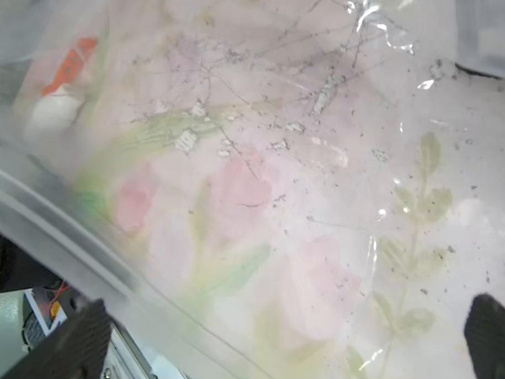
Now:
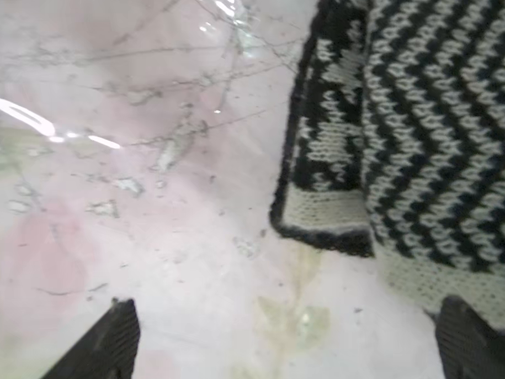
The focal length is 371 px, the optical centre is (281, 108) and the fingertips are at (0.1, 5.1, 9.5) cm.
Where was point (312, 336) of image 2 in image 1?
[439, 211]
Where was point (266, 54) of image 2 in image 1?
[383, 23]
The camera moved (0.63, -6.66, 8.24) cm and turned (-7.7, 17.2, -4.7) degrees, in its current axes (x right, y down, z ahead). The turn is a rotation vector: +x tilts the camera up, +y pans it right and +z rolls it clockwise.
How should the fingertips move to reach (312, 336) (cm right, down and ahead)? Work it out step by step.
Same point in image 1: (439, 211)
Lens distortion: small
Corrected for the turn = (439, 211) rotated by (7.7, -17.2, 4.7) degrees = (311, 160)
Shift in y = 160 − 336 = -176 px
Pixels from centre = 160 − 108 = 52 px
Depth = (focal length × move down − pixels from centre × move ahead) ÷ shift = (371 × (-6.66) − 52 × 8.24) ÷ (-176) = (-2470.86 − 428.48) ÷ (-176) = -2899.34 ÷ (-176) = 16.5 cm
Right of the camera ≈ 1.4 cm
Down from the camera ≈ 9.5 cm
Offset = (right, down, depth) − fingertips = (1.4, 9.5, 16.5) − (0.1, 5.1, 9.5) = (1.3, 4.4, 7.0) cm
Between the fingers? no
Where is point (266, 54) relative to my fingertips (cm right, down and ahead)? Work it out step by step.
Same point in image 1: (383, 23)
Lens distortion: small
Corrected for the turn = (383, 23) rotated by (7.7, -17.2, 4.7) degrees = (279, -23)
Shift in y = -23 − 54 = -77 px
Pixels from centre = -23 − 108 = -131 px
Depth = (focal length × move down − pixels from centre × move ahead) ÷ shift = (371 × (-6.66) − (-131) × 8.24) ÷ (-77) = (-2470.86 − (-1079.44)) ÷ (-77) = -1391.42 ÷ (-77) = 18.1 cm
Right of the camera = (x − centre x) × depth ÷ focal length = (266 − 281) × 18.1 ÷ 371 = -0.7 cm
Down from the camera = (y − centre y) × depth ÷ focal length = (54 − 108) × 18.1 ÷ 371 = -2.6 cm
Offset = (right, down, depth) − fingertips = (-0.7, -2.6, 18.1) − (0.1, 5.1, 9.5) = (-0.8, -7.7, 8.6) cm
Between the fingers? no
